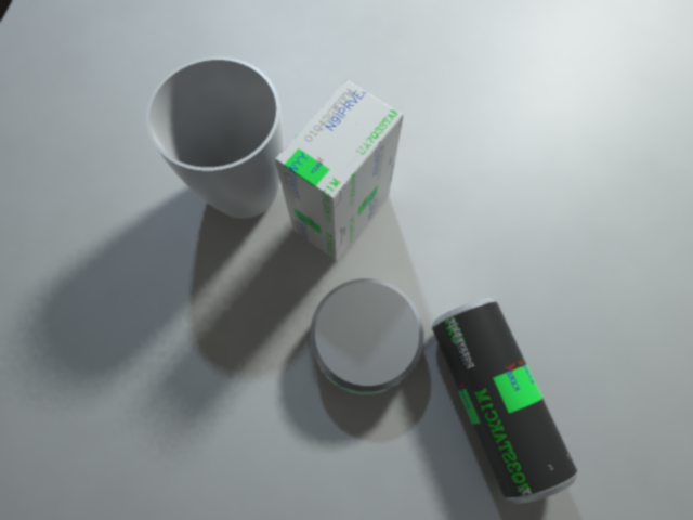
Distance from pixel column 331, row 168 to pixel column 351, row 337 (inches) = 5
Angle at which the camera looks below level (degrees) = 71
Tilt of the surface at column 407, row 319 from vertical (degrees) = 90
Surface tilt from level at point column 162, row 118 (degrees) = 88
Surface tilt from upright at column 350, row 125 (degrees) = 90
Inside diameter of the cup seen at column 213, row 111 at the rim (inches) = 3
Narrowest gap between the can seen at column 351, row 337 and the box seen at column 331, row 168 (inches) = 1
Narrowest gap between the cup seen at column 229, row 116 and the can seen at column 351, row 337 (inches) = 4
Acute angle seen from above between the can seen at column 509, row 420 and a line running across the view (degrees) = 70
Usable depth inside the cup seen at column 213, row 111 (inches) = 4
